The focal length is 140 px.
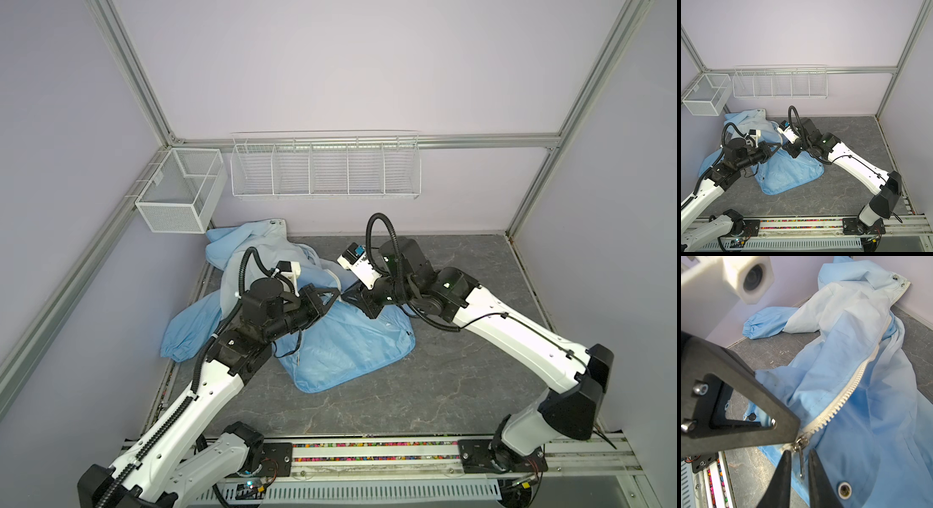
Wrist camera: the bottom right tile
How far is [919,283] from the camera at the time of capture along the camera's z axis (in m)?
0.448

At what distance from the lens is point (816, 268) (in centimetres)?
58.3

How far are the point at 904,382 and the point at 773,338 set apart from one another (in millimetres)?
433

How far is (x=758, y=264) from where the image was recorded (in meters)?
0.090

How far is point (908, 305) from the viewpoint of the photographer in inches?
19.79

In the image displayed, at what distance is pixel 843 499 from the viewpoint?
0.338 feet

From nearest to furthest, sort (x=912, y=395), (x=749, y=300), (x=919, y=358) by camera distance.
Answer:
(x=749, y=300)
(x=912, y=395)
(x=919, y=358)

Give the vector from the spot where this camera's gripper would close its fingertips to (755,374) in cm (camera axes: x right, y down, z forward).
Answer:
(-3.3, -5.3, 1.0)

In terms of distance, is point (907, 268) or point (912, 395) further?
point (907, 268)

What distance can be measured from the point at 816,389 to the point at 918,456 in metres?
0.322

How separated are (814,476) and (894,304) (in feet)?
2.054

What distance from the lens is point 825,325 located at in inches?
16.87

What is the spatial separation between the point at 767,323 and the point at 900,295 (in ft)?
1.473

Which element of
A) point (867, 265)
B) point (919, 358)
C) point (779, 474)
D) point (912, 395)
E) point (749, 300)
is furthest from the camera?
point (867, 265)

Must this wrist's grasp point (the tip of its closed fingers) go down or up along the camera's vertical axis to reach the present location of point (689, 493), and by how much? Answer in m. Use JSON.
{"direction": "down", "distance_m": 0.218}

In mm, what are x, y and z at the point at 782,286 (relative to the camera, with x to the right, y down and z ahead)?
(-103, -369, 564)

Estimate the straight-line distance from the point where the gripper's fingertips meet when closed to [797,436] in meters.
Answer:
0.013

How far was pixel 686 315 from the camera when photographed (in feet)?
0.287

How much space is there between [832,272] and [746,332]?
37.1 centimetres

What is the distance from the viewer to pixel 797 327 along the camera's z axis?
499mm

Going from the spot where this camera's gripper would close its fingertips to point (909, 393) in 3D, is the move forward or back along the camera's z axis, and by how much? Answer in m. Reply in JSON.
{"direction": "forward", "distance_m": 0.259}

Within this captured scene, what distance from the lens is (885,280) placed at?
1.587 feet

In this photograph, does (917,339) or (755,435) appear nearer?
(755,435)

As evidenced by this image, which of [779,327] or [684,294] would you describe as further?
[779,327]

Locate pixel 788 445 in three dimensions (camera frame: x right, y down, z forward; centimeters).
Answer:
(-1.3, 4.1, 9.9)

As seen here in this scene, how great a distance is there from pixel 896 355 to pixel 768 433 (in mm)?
420

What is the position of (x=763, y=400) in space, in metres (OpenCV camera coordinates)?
(-0.027, 0.011, 0.086)
